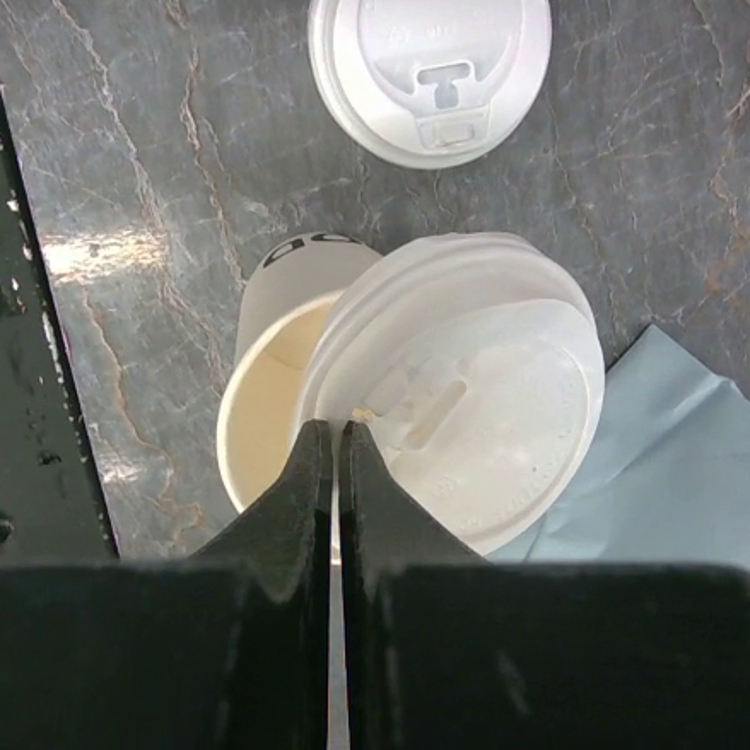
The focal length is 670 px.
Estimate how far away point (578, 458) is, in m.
0.177
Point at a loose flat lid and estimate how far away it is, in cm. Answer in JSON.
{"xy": [431, 40], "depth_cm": 23.3}
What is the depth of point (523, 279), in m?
0.145
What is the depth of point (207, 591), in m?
0.033
